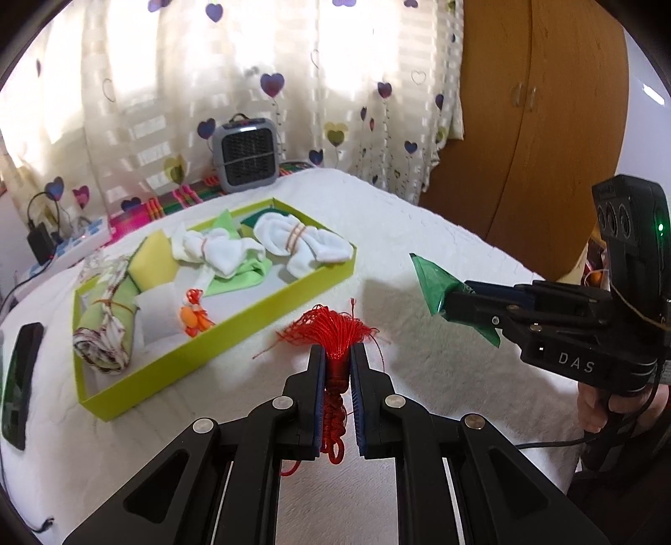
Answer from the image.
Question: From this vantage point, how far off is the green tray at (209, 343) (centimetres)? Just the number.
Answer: 17.0

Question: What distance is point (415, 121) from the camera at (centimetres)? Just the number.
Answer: 72.9

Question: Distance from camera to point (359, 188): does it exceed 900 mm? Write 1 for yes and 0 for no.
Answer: 0

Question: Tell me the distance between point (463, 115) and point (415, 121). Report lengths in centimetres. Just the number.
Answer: 22.6

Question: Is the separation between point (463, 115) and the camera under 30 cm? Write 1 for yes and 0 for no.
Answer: 0

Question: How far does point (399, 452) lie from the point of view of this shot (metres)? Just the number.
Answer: 0.065

